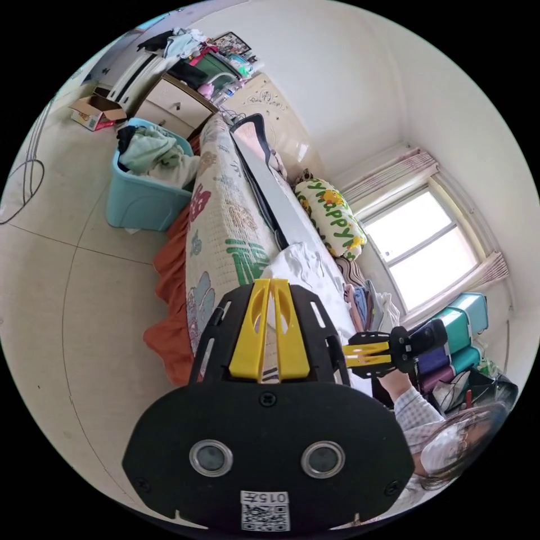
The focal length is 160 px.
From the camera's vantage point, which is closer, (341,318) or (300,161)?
(341,318)

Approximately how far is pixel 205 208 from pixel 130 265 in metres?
0.41

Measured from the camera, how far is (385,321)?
712mm

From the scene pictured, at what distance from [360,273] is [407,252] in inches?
34.27

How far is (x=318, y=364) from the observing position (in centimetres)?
6.2

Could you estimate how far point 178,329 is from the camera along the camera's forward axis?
26.5 centimetres

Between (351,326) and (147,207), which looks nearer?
(147,207)

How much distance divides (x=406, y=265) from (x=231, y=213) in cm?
234.3

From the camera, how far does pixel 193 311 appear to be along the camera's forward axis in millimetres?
253

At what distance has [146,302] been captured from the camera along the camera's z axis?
0.43 meters

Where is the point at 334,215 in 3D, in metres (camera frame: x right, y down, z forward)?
(0.647, -0.640, 1.513)

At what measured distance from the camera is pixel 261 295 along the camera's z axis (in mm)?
109

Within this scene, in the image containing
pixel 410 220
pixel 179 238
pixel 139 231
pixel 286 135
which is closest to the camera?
pixel 179 238

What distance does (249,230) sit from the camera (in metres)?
0.30

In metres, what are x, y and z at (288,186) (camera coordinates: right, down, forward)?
(0.167, -0.951, 1.518)

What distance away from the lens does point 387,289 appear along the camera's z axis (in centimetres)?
163.7

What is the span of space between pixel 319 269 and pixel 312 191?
53.95 inches

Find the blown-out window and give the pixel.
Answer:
[427, 247]
